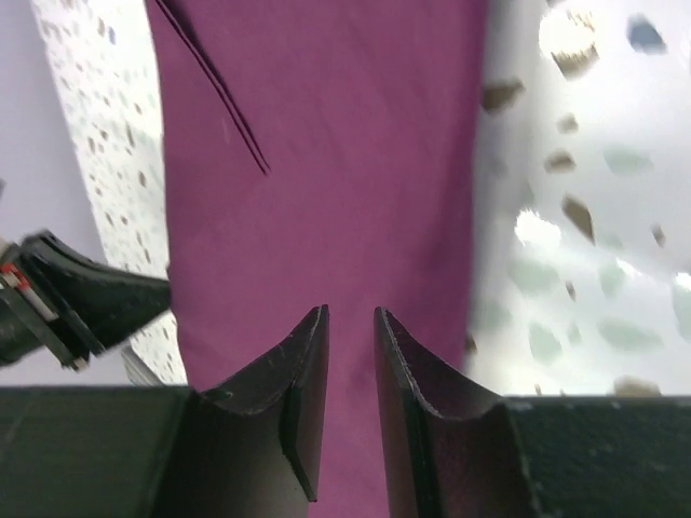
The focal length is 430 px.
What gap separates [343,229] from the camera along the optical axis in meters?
0.236

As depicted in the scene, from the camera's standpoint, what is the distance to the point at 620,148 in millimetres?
144

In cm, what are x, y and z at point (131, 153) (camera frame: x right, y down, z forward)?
(-23.6, -11.9, 44.6)

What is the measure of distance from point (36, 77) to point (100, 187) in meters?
0.166

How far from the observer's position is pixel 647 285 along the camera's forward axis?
152 mm

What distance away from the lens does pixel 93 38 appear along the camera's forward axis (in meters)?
0.414

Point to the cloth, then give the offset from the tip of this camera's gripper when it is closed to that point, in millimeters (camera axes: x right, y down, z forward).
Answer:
(346, 162), offset (-3, -72, 74)

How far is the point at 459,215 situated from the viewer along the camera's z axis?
18.9 cm

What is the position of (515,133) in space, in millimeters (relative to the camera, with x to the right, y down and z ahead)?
(64, -52, 166)

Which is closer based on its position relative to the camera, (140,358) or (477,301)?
(477,301)

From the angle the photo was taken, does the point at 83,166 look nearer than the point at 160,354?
Yes

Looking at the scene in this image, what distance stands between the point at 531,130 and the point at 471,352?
0.372ft

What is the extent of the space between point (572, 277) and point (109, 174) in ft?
1.745

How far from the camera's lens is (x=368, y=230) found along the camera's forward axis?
0.734ft

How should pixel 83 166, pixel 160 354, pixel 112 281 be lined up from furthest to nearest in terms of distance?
pixel 160 354
pixel 83 166
pixel 112 281

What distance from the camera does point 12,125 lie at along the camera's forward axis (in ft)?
1.820

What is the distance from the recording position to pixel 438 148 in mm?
185

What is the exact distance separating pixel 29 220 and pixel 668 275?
0.744 m
